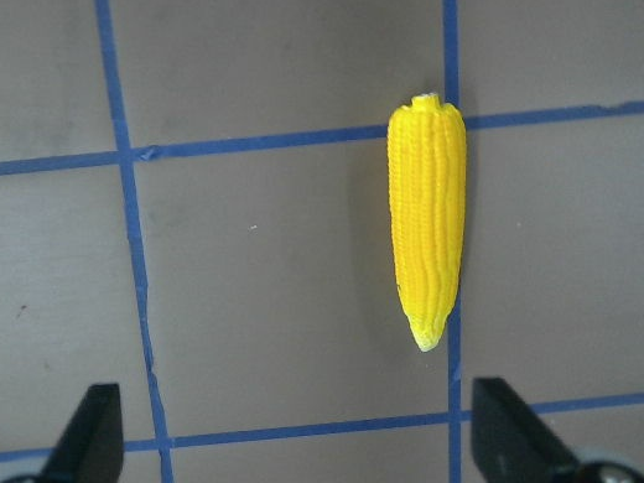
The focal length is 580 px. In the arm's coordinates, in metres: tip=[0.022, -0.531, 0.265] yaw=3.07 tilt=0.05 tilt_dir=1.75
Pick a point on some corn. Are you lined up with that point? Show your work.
Corn: pixel (425, 129)
Going straight down, the gripper lands at: (264, 209)
Error right in the image ≈ 0.103 m
Error up in the image ≈ 0.059 m
Image right, in the arm's axes = (cos(yaw), sin(yaw)) = (cos(3.07), sin(3.07)) = (-0.997, 0.072)
Image up, in the arm's axes = (-sin(yaw), cos(yaw)) = (-0.072, -0.997)
Move = error right × image right + error up × image up = 0.103 × (-0.997, 0.072) + 0.059 × (-0.072, -0.997) = (-0.107, -0.051) m
New position = tip + move = (0.022, -0.531) + (-0.107, -0.051) = (-0.085, -0.582) m
Length of the move = √((-0.107)² + (-0.051)²) = 0.119 m
Lined up (within 0.02 m)? 0.119 ≥ 0.02, so no
